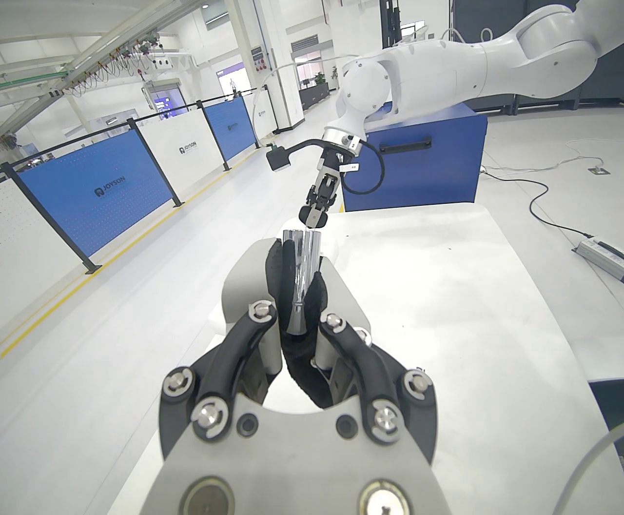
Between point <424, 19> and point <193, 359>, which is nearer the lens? Point <193, 359>.
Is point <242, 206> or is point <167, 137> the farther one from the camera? Point <167, 137>.
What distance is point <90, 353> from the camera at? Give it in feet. 4.8 feet.
